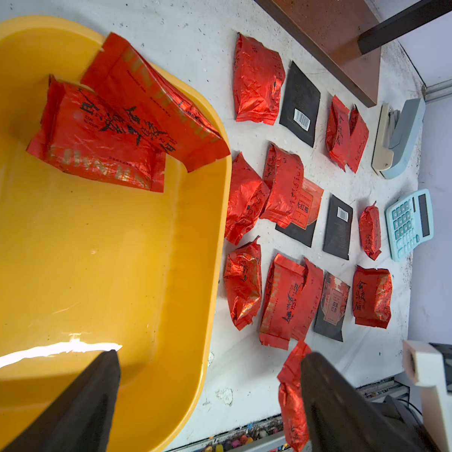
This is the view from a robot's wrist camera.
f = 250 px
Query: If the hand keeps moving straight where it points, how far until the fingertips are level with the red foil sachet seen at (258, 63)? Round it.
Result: 26 centimeters
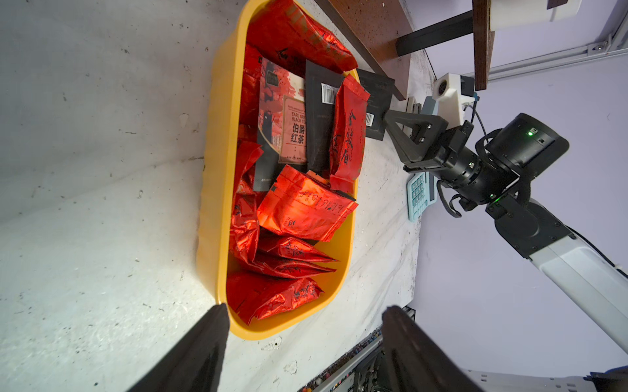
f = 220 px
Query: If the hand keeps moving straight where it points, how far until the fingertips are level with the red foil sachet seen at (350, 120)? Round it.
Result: 16 centimeters
